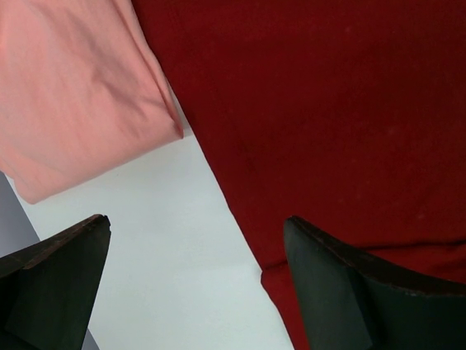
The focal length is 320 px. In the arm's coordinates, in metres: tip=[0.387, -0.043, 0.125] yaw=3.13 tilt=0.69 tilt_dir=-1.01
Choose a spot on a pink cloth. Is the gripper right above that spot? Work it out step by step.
Pink cloth: pixel (54, 91)
Spot straight below the gripper: (255, 163)
Error right in the picture ≈ -0.148 m
Error up in the picture ≈ 0.052 m
Picture right, in the arm's axes = (cos(yaw), sin(yaw)) = (cos(3.13), sin(3.13)) = (-1.000, 0.012)
Picture up, in the arm's axes = (-sin(yaw), cos(yaw)) = (-0.012, -1.000)
Move = error right · picture right + error up · picture up = -0.148 · (-1.000, 0.012) + 0.052 · (-0.012, -1.000) = (0.147, -0.054) m
Target = tip + move = (0.387, -0.043) + (0.147, -0.054) = (0.534, -0.097) m
Distance to move = √(0.147² + (-0.054)²) = 0.157 m
Lined up (within 0.02 m)? 0.157 ≥ 0.02, so no
